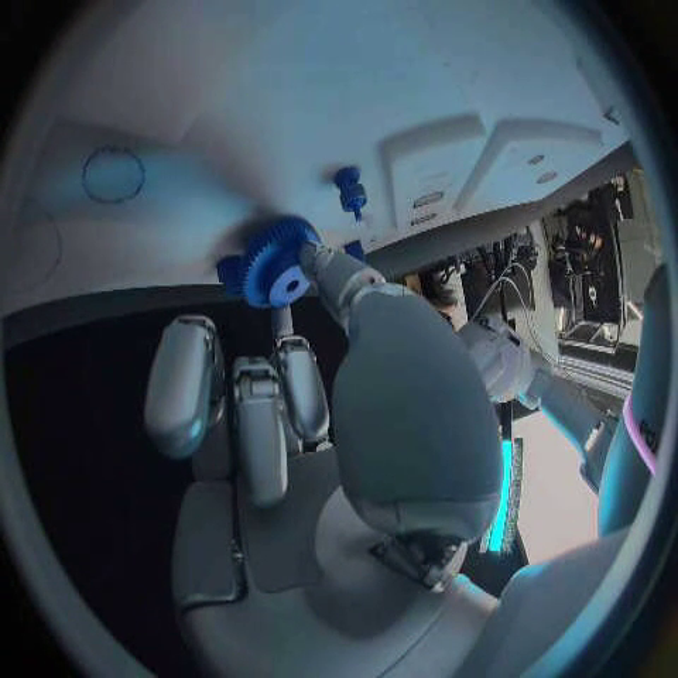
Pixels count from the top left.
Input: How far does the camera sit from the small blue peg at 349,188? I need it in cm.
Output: 8.6 centimeters
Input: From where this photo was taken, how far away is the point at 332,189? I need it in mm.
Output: 96 millimeters
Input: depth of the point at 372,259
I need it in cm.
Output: 28.3 centimeters
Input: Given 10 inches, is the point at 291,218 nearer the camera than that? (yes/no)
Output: yes
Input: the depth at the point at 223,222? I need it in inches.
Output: 3.4 inches
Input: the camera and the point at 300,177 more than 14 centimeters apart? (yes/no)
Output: no
